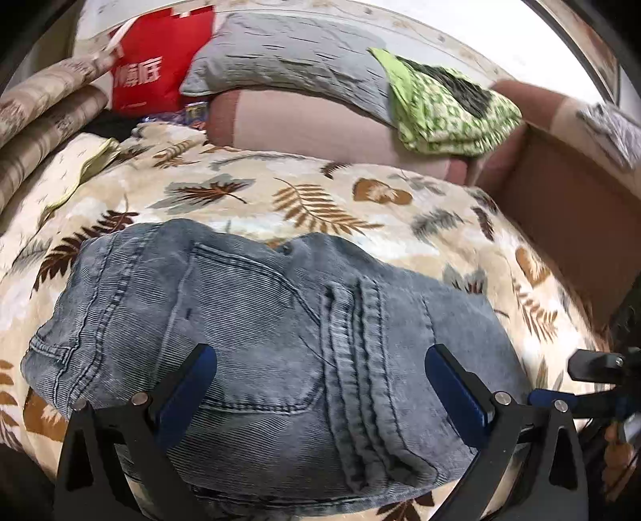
- Where in the image can you see a pink bolster? Write not visible for anything that's not in the picture.
- 304,128
- Give the pixel coordinates of the grey-blue denim pants. Write not visible for anything that's not in the picture.
- 256,337
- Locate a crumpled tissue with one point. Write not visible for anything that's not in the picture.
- not visible
- Where in the image do you see the leaf-patterned blanket, and how far from the camera (in centimetres)? Write not visible for anything that's not in the picture.
- 304,200, 36.6 centimeters
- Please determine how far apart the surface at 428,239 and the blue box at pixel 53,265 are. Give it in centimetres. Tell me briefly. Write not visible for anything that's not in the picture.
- not visible
- How far back from the lens is the folded green cloth? Give it in centimetres. Tell me briefly. Write not visible for anything that's not in the picture.
- It's about 47.2 centimeters away.
